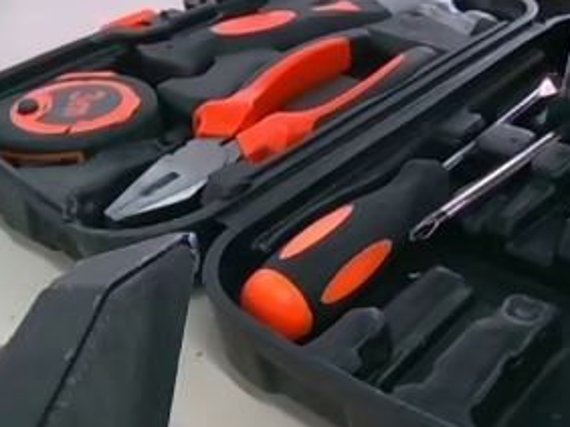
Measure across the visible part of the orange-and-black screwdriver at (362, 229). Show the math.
Physical size ≈ 2.1 cm
Endpoints: (341, 207), (391, 260)
Apparent size = sqrt((391 - 341)^2 + (260 - 207)^2) = 73 px
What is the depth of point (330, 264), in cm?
21.5
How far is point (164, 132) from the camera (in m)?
0.283
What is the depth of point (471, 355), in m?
0.188
